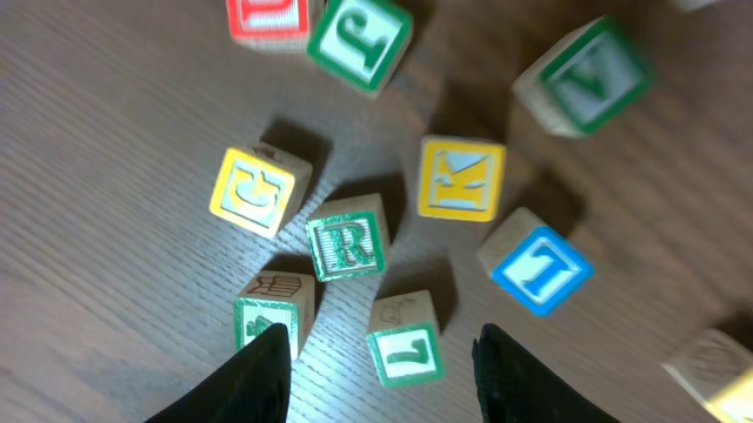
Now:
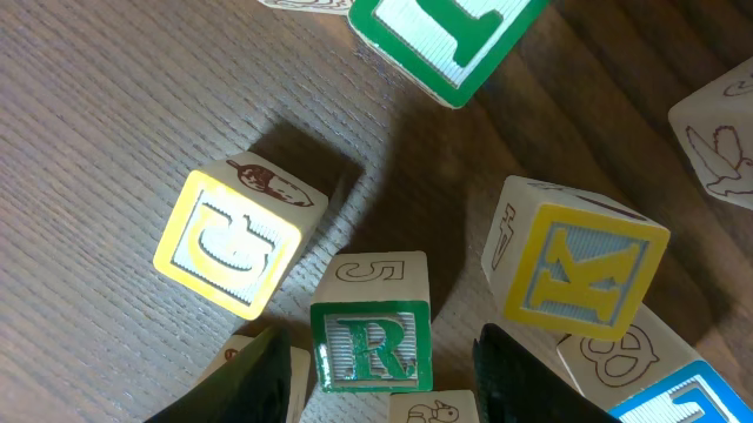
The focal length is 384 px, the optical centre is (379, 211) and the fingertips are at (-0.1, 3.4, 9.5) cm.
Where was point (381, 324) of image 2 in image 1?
[349, 229]
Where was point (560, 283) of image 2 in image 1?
[449, 187]
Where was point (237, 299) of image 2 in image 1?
[260, 225]
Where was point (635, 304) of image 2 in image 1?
[494, 194]
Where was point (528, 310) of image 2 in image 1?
[433, 207]
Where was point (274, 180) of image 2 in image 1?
[276, 154]
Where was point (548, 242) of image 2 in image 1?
[436, 163]
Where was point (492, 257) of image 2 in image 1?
[418, 187]
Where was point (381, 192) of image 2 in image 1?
[345, 157]
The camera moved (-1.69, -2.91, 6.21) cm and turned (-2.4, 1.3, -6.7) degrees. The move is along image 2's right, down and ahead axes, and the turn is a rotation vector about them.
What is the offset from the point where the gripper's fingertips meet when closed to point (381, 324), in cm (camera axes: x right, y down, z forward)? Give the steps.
Same point in image 1: (349, 229)
Lens distortion: small
Without the rotation = (349, 229) rotated by (2.4, -1.3, 6.7) degrees = (339, 209)
Disparity in y = 209 - 324 = -115 px
Pixels from centre = 209 - 211 = -2 px
Depth = (focal length * move down - pixels from centre * move ahead) / disparity = (384 * (-2.91) - (-2) * 6.21) / (-115) = (-1117.44 - (-12.42)) / (-115) = -1105.02 / (-115) = 9.6 cm
Right of the camera = (x - centre x) * depth / focal length = (381 - 379) * 9.6 / 384 = 0.0 cm
Down from the camera = (y - centre y) * depth / focal length = (324 - 211) * 9.6 / 384 = 2.8 cm
From the fingertips = (right, down, depth) - fingertips = (0.0, 2.8, 9.6) - (-0.1, 3.4, 9.5) = (0.1, -0.6, 0.1) cm
Between the fingers? yes
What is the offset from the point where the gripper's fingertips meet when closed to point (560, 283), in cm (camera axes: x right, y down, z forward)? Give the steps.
Same point in image 1: (449, 187)
Lens distortion: small
Without the rotation = (449, 187) rotated by (2.4, -1.3, 6.7) degrees = (444, 179)
Disparity in x = 444 - 560 = -116 px
Pixels from centre = 444 - 379 = 65 px
Depth = (focal length * move right - pixels from centre * move ahead) / disparity = (384 * (-1.69) - 65 * 6.21) / (-116) = (-648.96 - 403.65) / (-116) = -1052.61 / (-116) = 9.1 cm
Right of the camera = (x - centre x) * depth / focal length = (560 - 379) * 9.1 / 384 = 4.3 cm
Down from the camera = (y - centre y) * depth / focal length = (283 - 211) * 9.1 / 384 = 1.7 cm
From the fingertips = (right, down, depth) - fingertips = (4.3, 1.7, 9.1) - (-0.1, 3.4, 9.5) = (4.4, -1.7, -0.4) cm
Between the fingers? maybe
